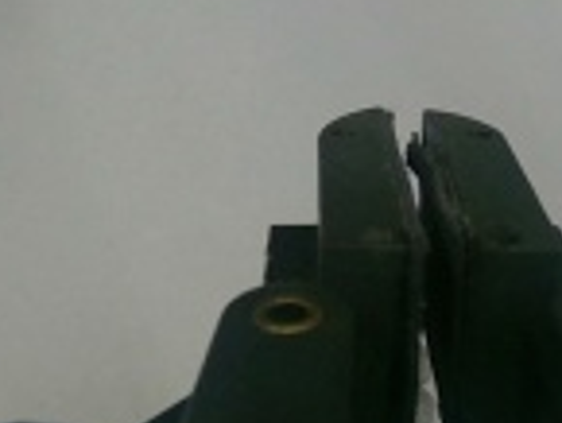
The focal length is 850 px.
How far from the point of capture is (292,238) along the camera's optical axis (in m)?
0.093

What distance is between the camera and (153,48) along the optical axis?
250mm

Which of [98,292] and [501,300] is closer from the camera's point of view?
[501,300]

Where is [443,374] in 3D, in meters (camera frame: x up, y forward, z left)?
(-0.016, 0.084, -0.016)

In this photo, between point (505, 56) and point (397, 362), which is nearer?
point (397, 362)

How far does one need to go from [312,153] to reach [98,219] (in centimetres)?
5.9

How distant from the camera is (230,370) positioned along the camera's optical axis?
0.221 ft

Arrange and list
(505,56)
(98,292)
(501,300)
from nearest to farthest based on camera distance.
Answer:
(501,300)
(98,292)
(505,56)

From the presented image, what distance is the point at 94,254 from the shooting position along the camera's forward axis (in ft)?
0.724

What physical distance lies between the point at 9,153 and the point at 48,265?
0.123ft

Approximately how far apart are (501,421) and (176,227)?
15.1 centimetres

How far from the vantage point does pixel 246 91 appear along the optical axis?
0.240 metres

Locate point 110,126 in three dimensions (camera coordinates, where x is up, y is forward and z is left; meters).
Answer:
(0.024, 0.238, 0.047)

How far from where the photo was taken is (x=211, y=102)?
0.239 metres

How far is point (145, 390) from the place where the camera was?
0.204 meters

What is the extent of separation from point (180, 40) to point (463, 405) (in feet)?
0.622

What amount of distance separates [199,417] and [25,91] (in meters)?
0.202

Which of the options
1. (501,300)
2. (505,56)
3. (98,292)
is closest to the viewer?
(501,300)

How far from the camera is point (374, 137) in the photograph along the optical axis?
0.332 ft

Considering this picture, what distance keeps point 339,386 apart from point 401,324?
17 millimetres

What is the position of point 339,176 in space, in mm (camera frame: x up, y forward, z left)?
(4, 91, -6)

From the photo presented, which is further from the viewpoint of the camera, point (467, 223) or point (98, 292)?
point (98, 292)

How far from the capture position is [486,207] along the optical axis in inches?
3.24
